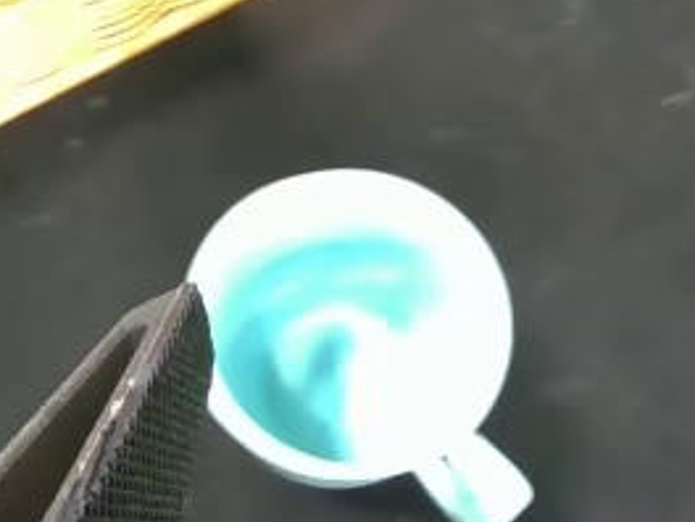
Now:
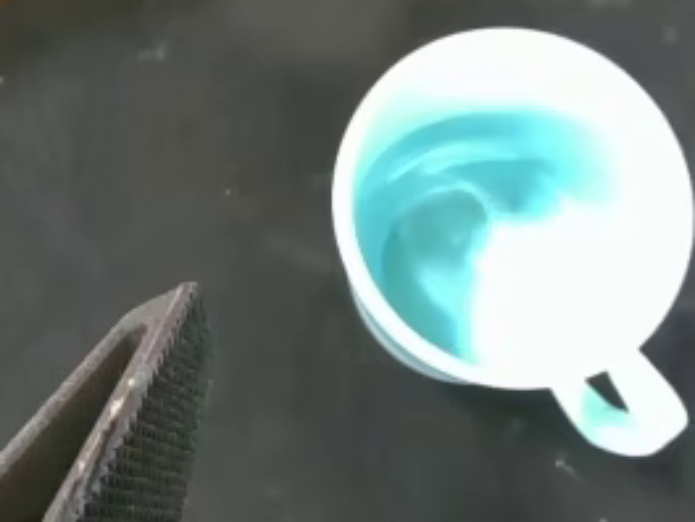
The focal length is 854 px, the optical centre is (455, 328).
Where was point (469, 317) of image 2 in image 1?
[345, 424]
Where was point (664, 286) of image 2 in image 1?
[493, 374]
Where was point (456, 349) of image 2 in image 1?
[335, 454]
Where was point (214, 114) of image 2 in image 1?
[97, 267]
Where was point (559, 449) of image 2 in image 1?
out of view
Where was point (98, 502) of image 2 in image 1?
on the gripper
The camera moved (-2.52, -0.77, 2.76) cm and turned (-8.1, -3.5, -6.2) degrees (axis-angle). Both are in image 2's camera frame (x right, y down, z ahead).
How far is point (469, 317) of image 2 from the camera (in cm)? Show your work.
In image 1: (345, 424)
Lens distortion: small
With the camera's turn undone = (345, 424) rotated by (8.1, 3.5, 6.2) degrees = (395, 293)
Disparity in x = 395 - 469 = -74 px
Pixels from centre = 395 - 455 = -60 px
Depth = (focal length * move right - pixels from centre * move ahead) / disparity = (854 * (-2.52) - (-60) * 2.76) / (-74) = (-2152.08 - (-165.6)) / (-74) = -1986.48 / (-74) = 26.8 cm
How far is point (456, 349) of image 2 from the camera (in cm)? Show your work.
In image 1: (335, 454)
Lens distortion: small
With the camera's turn undone = (335, 454) rotated by (8.1, 3.5, 6.2) degrees = (383, 321)
Disparity in x = 383 - 456 = -73 px
Pixels from centre = 383 - 455 = -72 px
Depth = (focal length * move right - pixels from centre * move ahead) / disparity = (854 * (-2.52) - (-72) * 2.76) / (-73) = (-2152.08 - (-198.72)) / (-73) = -1953.36 / (-73) = 26.8 cm
